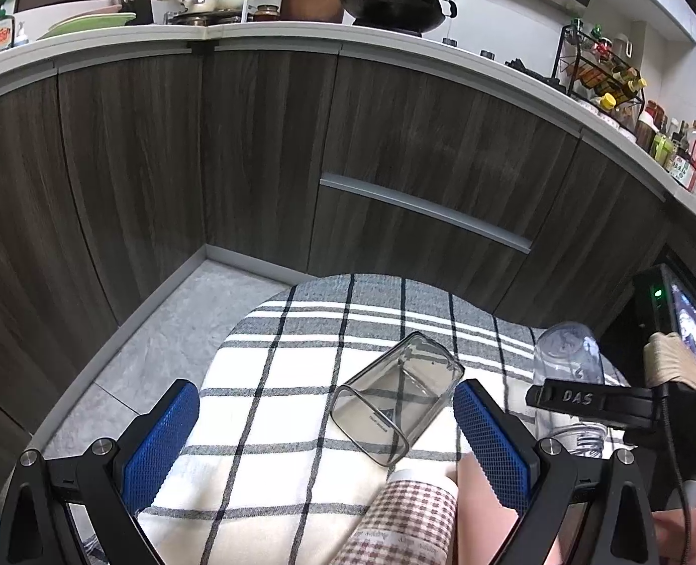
Could you estimate how far the table near (250, 436) is from the camera? (in metres) Round it. Return JSON.
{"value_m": 0.20}
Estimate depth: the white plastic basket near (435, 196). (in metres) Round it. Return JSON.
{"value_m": null}
Estimate the camera's range to pixel (166, 463). (in metres) Round it. Return JSON.
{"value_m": 0.07}
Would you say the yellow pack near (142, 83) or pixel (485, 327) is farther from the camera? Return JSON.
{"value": null}
How much farther off is pixel (182, 316) than pixel (277, 45)? (in metres) Round it. Return JSON.
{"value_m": 0.29}
